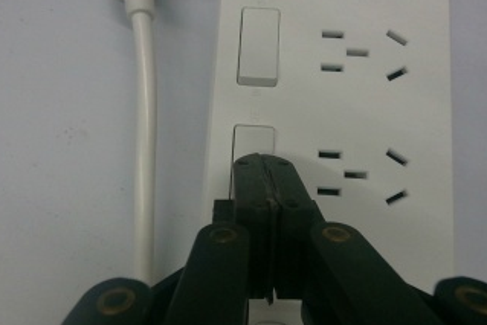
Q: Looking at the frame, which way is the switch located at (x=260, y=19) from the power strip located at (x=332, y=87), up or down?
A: up
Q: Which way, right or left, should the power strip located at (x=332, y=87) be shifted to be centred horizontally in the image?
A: left
